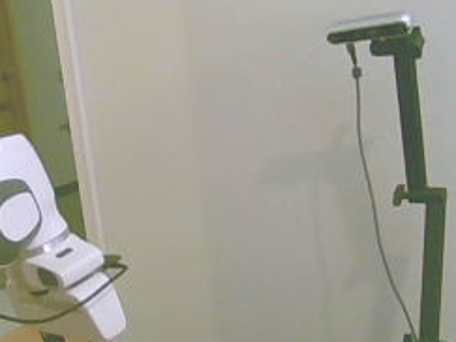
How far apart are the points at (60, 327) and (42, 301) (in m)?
0.04
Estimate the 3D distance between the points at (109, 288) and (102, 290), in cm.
1.0
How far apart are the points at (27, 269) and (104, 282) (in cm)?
9.1
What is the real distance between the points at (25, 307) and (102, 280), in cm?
16.0
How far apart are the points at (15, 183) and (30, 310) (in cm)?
21.2
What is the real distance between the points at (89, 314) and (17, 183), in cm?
16.5
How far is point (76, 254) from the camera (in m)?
0.84
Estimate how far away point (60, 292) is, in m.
0.84
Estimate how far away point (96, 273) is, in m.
0.84
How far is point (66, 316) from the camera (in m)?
0.88
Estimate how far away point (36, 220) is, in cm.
80.3
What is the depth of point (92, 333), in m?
0.85
